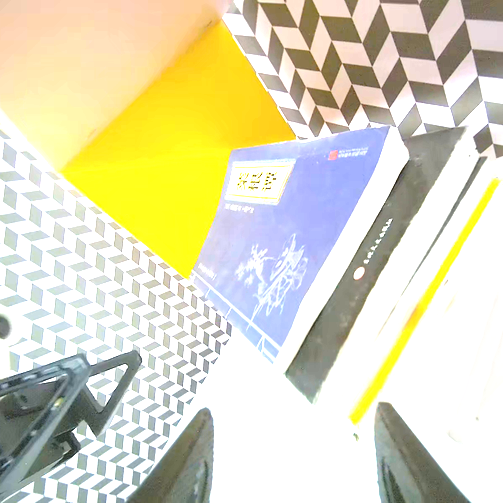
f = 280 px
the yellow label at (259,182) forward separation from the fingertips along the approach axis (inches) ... 7.5
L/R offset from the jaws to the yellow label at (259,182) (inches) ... left 0.1
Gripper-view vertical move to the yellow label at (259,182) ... up
